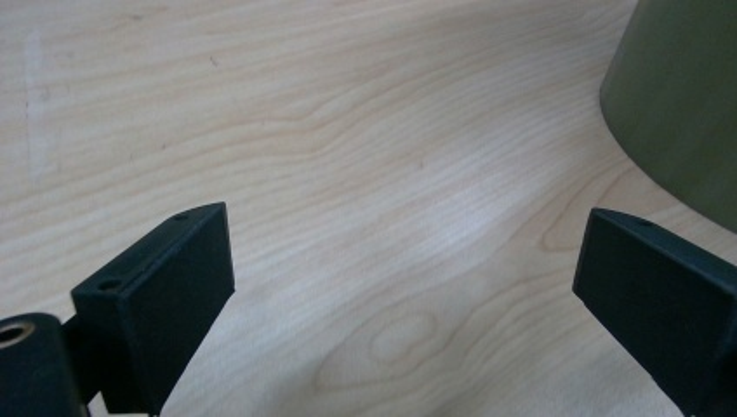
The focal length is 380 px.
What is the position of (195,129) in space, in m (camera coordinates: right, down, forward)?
(-0.085, -0.039, 0.187)

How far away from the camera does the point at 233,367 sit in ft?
0.39

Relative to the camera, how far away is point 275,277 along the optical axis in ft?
0.45

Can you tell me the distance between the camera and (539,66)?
22.0cm

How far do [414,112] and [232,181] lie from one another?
3.82 inches

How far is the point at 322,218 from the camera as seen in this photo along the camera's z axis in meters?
0.15

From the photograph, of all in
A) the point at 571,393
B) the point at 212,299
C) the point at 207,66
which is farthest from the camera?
the point at 207,66

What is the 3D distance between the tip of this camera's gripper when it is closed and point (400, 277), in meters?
0.03

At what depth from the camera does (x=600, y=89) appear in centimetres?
20.5

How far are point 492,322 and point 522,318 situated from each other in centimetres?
1.1

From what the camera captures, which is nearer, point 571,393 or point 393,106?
point 571,393

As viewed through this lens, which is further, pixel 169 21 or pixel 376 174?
pixel 169 21

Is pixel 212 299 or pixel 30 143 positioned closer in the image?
pixel 212 299

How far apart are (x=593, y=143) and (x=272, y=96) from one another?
165mm

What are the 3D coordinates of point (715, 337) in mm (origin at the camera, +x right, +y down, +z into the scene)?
(57, 21, 62)

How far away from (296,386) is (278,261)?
1.78 inches

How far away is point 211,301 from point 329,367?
0.168ft

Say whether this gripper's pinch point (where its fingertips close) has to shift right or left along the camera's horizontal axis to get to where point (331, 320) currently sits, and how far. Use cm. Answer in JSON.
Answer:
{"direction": "left", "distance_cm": 2.3}

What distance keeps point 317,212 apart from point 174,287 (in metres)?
0.09

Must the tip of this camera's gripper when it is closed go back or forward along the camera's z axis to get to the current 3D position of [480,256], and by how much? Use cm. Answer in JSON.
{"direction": "forward", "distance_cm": 3.1}

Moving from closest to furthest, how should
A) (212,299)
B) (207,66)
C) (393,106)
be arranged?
1. (212,299)
2. (393,106)
3. (207,66)

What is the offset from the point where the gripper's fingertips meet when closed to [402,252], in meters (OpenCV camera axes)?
(0.003, 0.011, 0.032)

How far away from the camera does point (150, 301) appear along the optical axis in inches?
2.49

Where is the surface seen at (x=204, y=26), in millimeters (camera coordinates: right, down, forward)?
(-108, -121, 249)

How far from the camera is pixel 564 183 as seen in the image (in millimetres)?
166

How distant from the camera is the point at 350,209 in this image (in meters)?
0.16

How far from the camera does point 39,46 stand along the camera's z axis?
23.3cm
